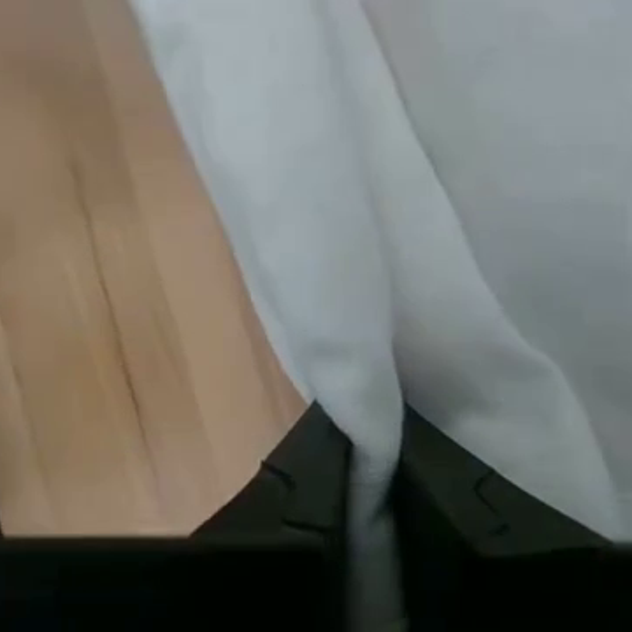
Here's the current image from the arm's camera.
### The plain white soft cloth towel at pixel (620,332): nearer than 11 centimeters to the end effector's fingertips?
Yes

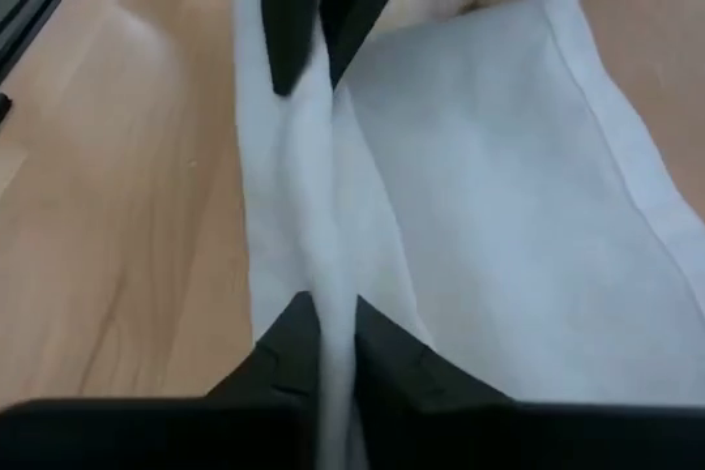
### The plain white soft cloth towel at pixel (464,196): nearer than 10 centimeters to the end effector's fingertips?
Yes

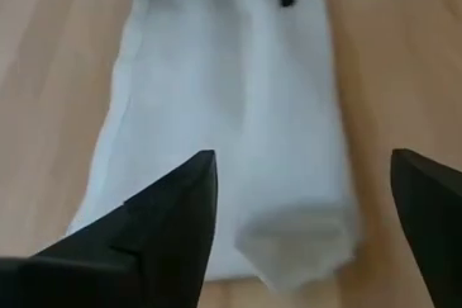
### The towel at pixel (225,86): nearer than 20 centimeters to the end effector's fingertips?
Yes

